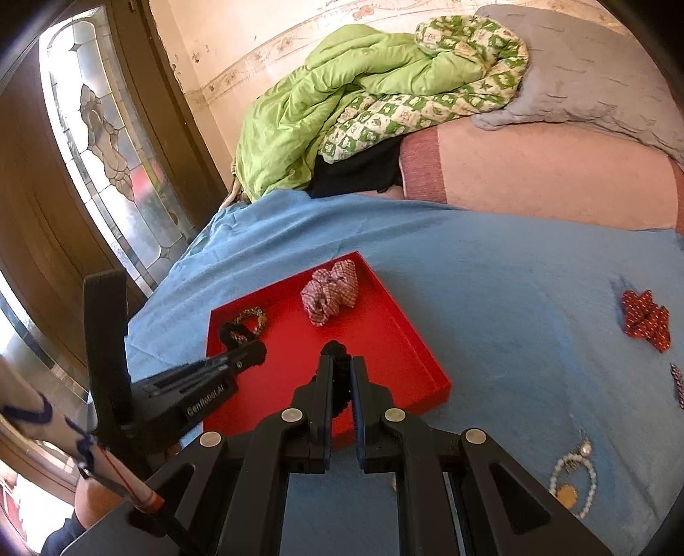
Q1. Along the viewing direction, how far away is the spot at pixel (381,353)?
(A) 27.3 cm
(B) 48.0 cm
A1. A

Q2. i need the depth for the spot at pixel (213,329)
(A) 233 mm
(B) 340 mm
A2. B

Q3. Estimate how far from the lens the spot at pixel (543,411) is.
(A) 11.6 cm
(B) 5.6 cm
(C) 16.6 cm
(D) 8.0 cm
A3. C

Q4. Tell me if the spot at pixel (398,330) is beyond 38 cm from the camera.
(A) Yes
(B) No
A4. B

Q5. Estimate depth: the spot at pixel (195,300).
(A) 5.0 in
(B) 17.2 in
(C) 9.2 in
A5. B

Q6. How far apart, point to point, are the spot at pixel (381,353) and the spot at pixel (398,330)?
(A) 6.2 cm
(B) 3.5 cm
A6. B

